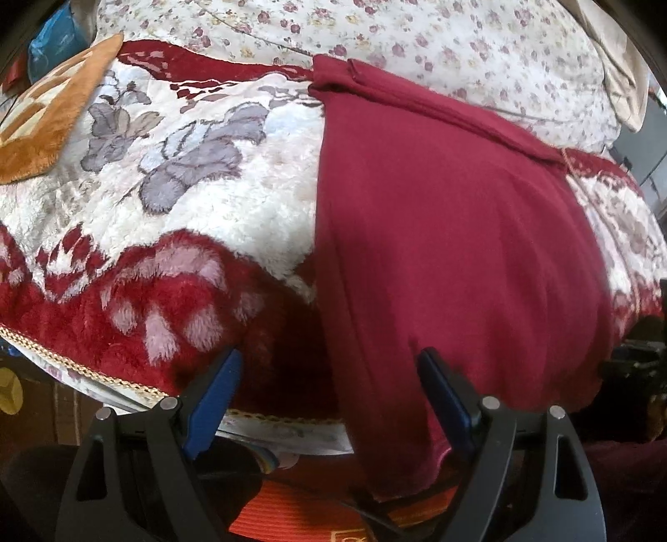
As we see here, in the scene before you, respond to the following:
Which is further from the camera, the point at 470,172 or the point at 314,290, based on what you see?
the point at 470,172

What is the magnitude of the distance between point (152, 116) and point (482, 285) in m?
0.407

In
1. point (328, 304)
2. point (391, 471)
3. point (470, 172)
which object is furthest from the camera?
point (470, 172)

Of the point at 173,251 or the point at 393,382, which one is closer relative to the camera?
the point at 393,382

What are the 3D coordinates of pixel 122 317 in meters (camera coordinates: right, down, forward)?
(-0.123, 0.022, 0.114)

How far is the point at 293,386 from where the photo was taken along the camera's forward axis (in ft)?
0.418

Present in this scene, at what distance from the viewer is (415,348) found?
121 millimetres

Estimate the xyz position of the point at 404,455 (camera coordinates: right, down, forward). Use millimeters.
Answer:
(30, 70, 81)

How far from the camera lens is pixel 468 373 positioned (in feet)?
0.405

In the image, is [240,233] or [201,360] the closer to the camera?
[201,360]

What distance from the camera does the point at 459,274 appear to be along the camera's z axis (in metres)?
0.146

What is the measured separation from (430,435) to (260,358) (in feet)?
0.289

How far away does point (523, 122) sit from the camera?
397 mm

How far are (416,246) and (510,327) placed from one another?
0.085 metres

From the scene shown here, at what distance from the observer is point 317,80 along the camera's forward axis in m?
0.226

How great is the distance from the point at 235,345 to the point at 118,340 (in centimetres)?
8.2

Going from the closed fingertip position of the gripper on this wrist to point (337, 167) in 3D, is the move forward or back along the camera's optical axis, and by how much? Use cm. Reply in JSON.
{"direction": "forward", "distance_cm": 2.7}

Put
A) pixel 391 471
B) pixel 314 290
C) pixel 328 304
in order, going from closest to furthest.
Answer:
pixel 391 471, pixel 328 304, pixel 314 290

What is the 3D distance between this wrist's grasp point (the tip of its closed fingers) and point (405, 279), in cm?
5.4

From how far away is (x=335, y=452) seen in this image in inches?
6.71

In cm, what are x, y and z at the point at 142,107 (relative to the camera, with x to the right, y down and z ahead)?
(-26.2, -24.0, 22.3)

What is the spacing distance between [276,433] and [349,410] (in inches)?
3.36

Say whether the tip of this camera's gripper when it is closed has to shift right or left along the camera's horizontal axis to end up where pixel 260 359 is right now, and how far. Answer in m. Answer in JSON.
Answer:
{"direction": "left", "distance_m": 0.035}

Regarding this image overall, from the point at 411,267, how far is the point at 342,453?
154 mm

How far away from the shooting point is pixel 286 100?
226 millimetres

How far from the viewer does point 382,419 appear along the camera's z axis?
0.089 metres

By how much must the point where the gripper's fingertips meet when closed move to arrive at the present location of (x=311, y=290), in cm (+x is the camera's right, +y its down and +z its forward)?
(-1.0, -2.9, 0.4)
